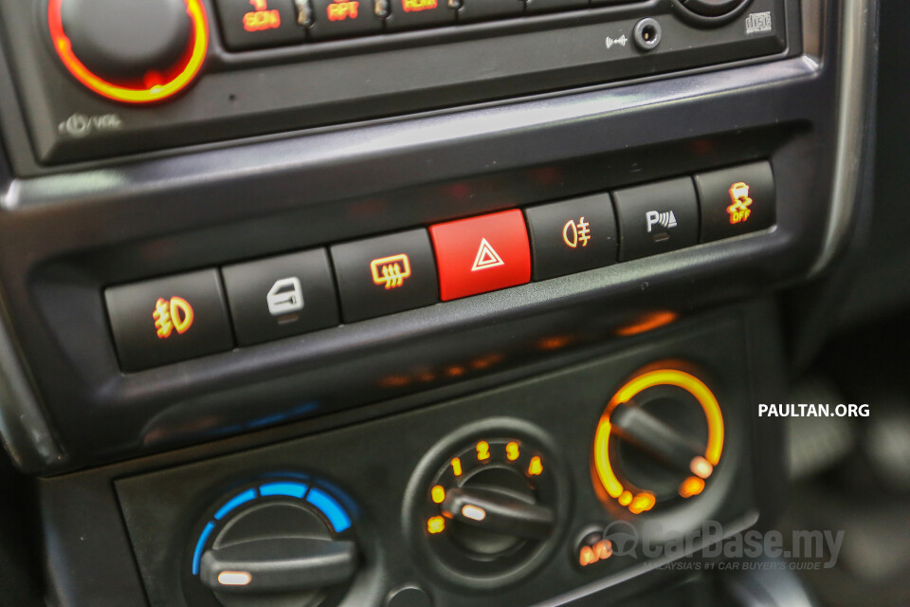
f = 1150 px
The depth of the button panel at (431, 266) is 32.8 cm.
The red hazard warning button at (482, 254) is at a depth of 33.2 cm.
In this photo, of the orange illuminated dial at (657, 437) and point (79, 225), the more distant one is the orange illuminated dial at (657, 437).
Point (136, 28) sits 28.4 cm from the camera.
